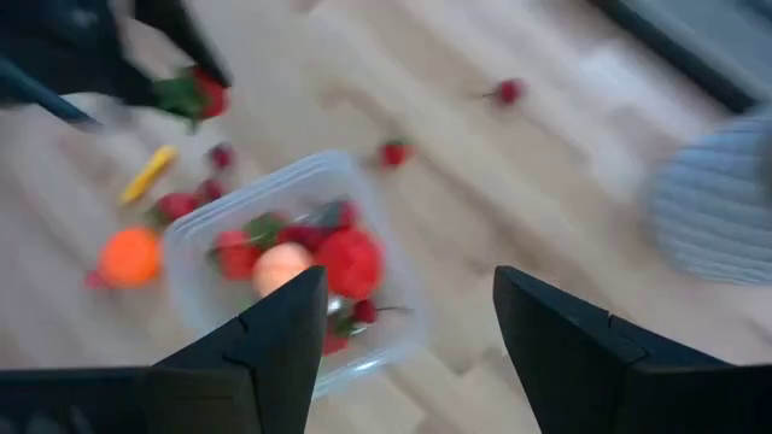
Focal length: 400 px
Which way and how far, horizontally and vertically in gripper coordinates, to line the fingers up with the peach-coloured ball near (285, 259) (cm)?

9.1 cm to the left, then 9.0 cm down.

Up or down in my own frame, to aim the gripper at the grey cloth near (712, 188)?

Down.

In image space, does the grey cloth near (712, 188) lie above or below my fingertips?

Above.

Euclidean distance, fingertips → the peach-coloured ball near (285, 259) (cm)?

23.1 cm.

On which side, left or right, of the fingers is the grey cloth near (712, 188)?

Right.

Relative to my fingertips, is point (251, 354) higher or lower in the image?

Lower.

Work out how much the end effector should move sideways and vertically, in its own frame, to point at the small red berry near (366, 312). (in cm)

2.7 cm to the left, then 14.2 cm down.

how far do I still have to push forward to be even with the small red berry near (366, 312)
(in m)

0.194 m.

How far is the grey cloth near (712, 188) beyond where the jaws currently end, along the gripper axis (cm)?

17.0 cm.

